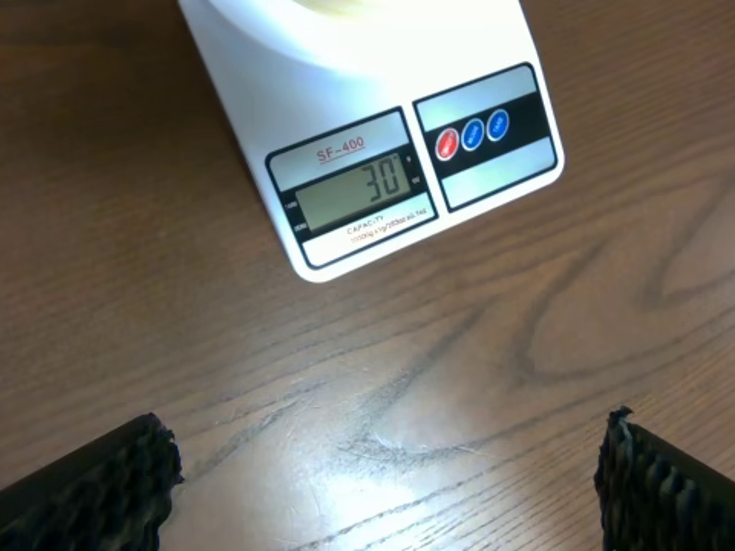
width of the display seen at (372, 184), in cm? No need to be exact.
roughly 2 cm
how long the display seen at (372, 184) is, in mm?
51 mm.
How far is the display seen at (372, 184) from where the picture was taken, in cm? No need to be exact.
Estimated at 23 cm.
